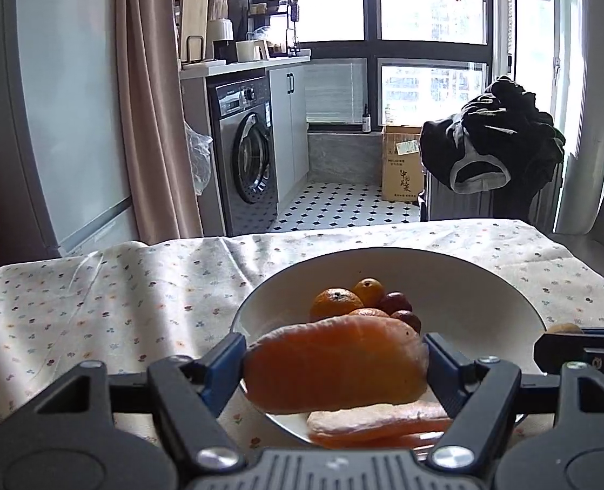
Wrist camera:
Prompt: Tell which is farther away: the white bowl @ (476,284) or the point at (41,158).
Response: Of the pair the white bowl @ (476,284) and the point at (41,158), the one farther out is the point at (41,158).

Prompt: The point at (23,215) closer than 10 in to the lens?
Response: no

Prompt: Find out if the point at (522,288) is farther than 28 in from the camera
Response: no

Prompt: How far is the point at (121,79) from me, looking through this camera (inches)?
Response: The distance from the camera to the point at (121,79) is 38.7 in.

Prompt: Report the depth value at the point at (439,412). In inches, please.
Response: The distance from the camera to the point at (439,412) is 7.0 in.

Prompt: What is the distance between the camera and the point at (178,6) (inches)?
Response: The distance between the lens and the point at (178,6) is 52.6 in.

Prompt: What's the camera's distance to the point at (215,91) (inches)?
Response: Looking through the camera, the point at (215,91) is about 59.3 in away.

Prompt: I'd like to know the distance between the white bowl @ (476,284) and the point at (439,412). In inches, please.
Response: In the real scene, the white bowl @ (476,284) and the point at (439,412) are separated by 5.4 in, point to point.

